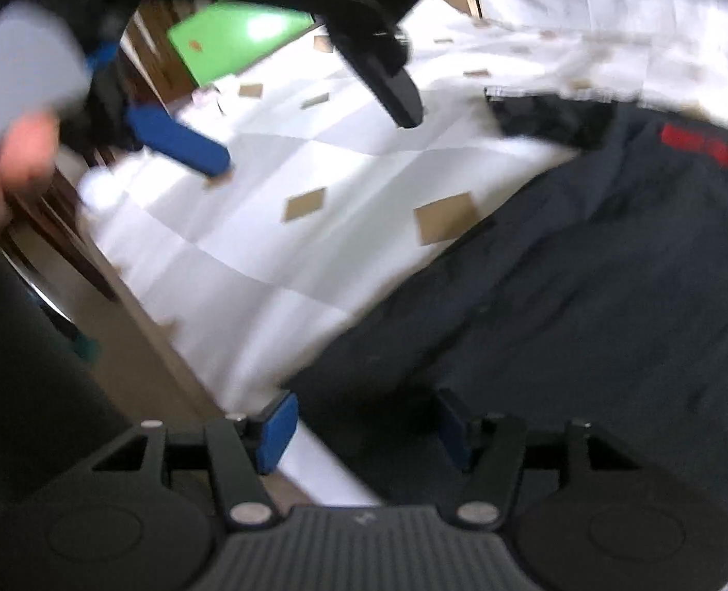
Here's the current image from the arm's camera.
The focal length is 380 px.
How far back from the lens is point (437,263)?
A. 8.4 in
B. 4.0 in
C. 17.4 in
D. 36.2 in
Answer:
A
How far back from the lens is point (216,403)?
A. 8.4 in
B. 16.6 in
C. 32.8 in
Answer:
A
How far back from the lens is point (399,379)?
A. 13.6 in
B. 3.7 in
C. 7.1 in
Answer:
C
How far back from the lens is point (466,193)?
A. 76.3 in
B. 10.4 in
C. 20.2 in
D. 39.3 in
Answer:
B
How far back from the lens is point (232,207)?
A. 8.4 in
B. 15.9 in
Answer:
B
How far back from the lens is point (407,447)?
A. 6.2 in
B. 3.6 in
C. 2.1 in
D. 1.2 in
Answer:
A
